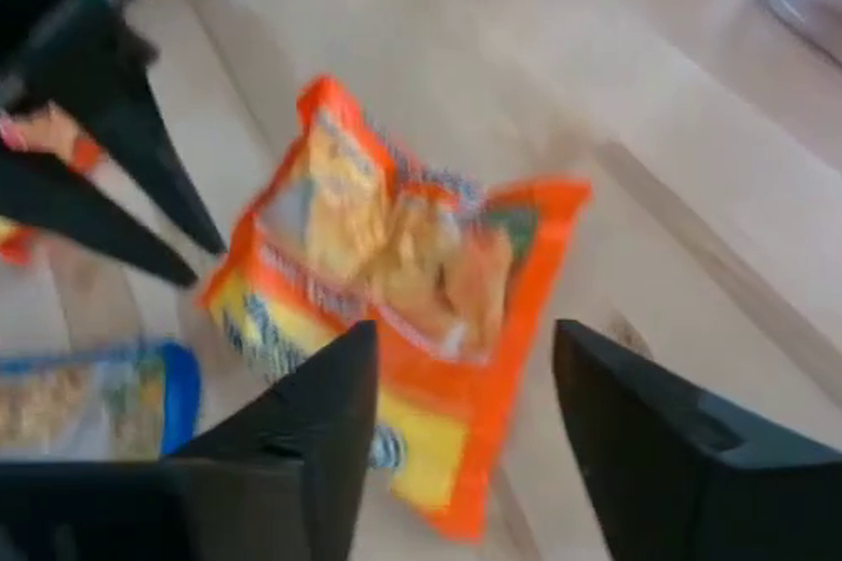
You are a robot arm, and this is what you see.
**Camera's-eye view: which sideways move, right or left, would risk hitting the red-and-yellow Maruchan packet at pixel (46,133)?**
left

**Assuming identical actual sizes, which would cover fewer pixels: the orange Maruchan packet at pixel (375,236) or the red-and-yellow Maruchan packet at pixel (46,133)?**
the red-and-yellow Maruchan packet

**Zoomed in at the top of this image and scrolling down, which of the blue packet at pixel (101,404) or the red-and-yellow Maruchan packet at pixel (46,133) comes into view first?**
the red-and-yellow Maruchan packet

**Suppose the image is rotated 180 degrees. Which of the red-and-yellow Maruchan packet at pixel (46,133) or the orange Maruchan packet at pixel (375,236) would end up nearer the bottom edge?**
the red-and-yellow Maruchan packet

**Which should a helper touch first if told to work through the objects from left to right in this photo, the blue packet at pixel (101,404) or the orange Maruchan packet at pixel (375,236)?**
the blue packet

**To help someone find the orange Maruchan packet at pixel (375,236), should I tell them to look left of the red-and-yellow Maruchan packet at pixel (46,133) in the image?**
no

